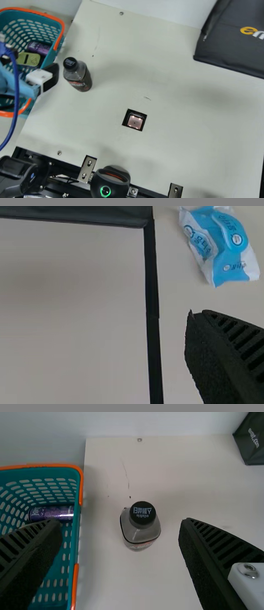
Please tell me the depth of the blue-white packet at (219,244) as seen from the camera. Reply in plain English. It's 18.9 in away.
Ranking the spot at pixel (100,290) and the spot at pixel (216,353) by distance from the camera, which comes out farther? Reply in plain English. I'd go with the spot at pixel (100,290).
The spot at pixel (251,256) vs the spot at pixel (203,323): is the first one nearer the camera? no
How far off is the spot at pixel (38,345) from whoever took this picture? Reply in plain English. Approximately 16.9 in.
